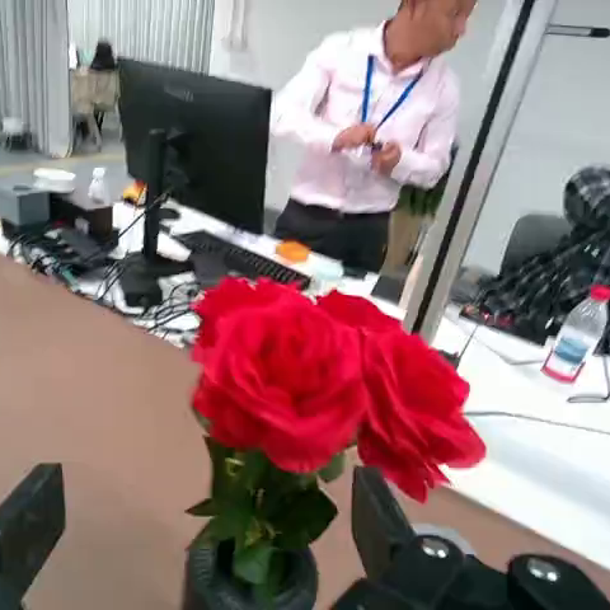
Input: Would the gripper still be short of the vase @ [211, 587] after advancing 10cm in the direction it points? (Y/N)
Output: Y
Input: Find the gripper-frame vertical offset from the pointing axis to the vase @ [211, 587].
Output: down 17.0cm
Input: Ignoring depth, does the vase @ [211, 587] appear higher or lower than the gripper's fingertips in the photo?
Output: lower
